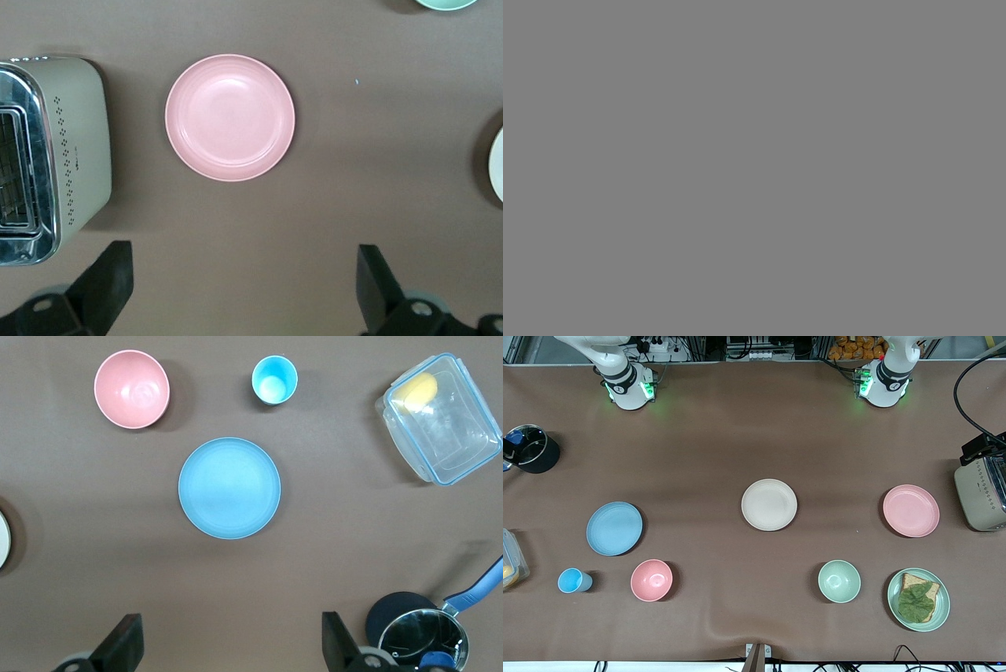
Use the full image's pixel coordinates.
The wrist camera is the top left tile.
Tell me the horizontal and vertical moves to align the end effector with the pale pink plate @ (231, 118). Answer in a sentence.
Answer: The in-plane displacement between the gripper axis and the pale pink plate @ (231, 118) amounts to 5.0cm to the left and 2.6cm up.
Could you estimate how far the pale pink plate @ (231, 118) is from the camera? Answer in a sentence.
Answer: The pale pink plate @ (231, 118) is at a depth of 60.2cm.
